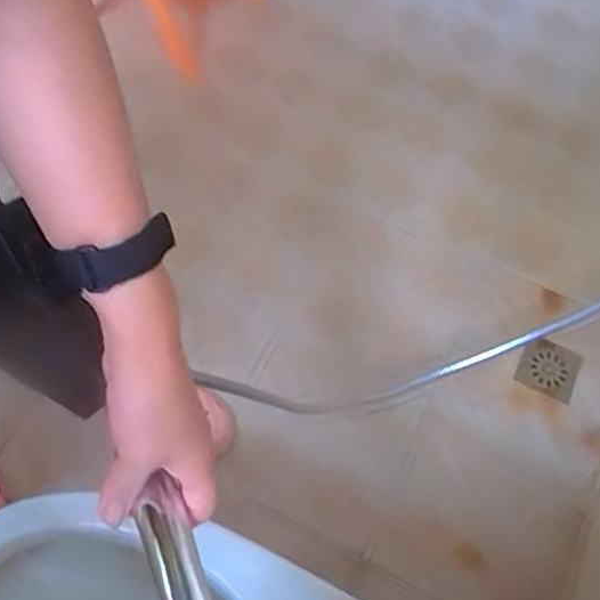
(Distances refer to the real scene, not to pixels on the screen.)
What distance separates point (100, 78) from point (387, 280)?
3.126 feet

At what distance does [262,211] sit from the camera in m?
1.30

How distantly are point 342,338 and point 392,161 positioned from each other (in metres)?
0.44

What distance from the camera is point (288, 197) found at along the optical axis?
4.319 feet

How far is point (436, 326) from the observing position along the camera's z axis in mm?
1185

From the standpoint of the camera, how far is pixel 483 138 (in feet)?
4.69

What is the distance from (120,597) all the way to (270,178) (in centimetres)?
84.7

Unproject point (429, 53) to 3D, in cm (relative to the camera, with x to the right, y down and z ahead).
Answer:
(32.2, -61.3, 160.3)

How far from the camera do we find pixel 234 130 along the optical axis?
1385 millimetres

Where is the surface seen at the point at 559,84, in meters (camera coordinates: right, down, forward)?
(0.622, -0.515, 1.542)

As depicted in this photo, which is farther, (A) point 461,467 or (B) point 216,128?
(B) point 216,128

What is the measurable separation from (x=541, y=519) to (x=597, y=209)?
0.63m

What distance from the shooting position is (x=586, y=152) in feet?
4.66

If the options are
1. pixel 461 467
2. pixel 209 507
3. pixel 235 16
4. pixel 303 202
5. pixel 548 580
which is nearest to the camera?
pixel 209 507

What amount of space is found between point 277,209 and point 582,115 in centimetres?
76.4

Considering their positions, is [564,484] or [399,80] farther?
[399,80]

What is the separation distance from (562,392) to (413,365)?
268mm

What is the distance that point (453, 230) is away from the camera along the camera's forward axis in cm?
130.8

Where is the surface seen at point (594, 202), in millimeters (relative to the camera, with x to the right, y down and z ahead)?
(605, -200, 1316)

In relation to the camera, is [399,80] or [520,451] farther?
[399,80]

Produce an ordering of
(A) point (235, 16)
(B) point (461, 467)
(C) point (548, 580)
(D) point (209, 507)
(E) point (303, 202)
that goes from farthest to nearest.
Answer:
(A) point (235, 16) > (E) point (303, 202) > (B) point (461, 467) > (C) point (548, 580) > (D) point (209, 507)

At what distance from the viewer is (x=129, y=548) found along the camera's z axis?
788mm

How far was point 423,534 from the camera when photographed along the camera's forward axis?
1.04 m
